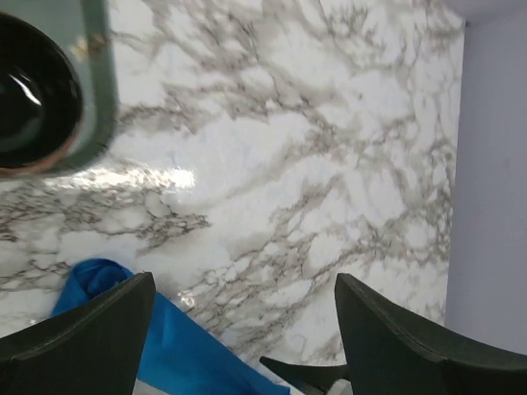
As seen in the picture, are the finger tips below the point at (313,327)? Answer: No.
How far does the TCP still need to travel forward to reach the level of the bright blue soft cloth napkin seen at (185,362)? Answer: 3.1 centimeters.
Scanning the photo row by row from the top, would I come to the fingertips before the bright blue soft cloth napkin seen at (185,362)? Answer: Yes.
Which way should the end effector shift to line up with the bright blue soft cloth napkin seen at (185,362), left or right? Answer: Left.
